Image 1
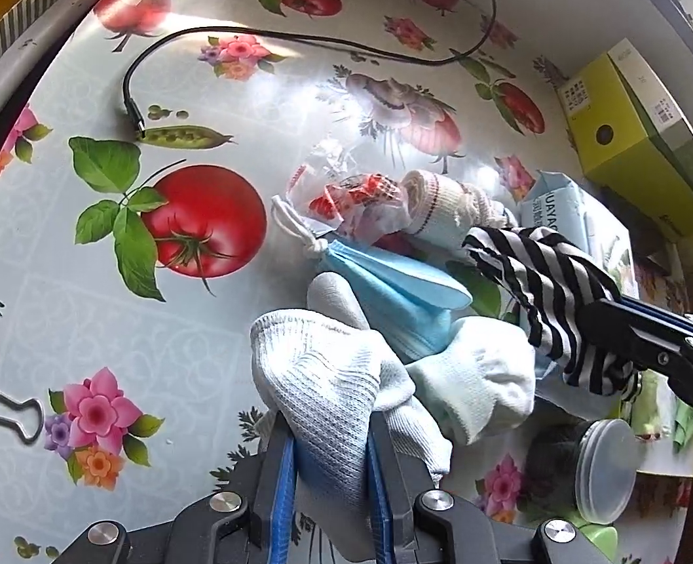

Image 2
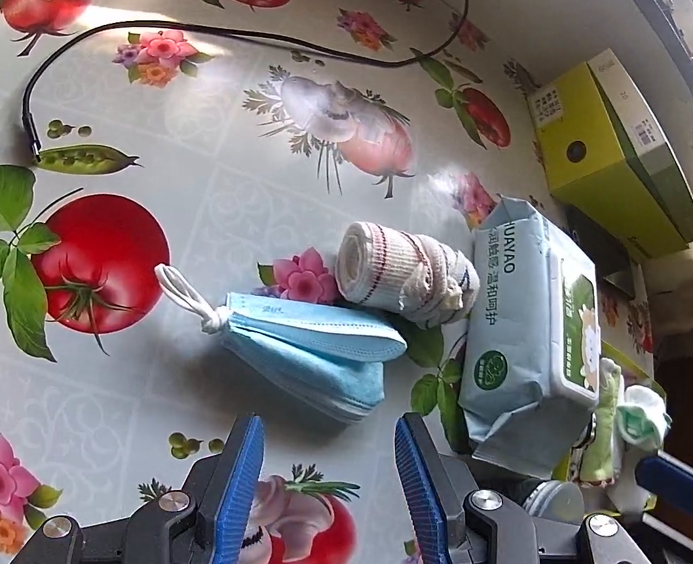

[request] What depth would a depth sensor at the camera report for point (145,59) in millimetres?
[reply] It's roughly 195 millimeters from the lens.
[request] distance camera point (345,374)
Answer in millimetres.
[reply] It's about 183 millimeters away.
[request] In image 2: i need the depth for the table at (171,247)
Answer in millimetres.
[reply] Somewhere near 181 millimeters.
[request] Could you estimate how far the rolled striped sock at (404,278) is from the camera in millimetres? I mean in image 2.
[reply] 197 millimeters, roughly.
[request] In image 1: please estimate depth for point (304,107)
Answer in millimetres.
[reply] Depth: 257 millimeters.
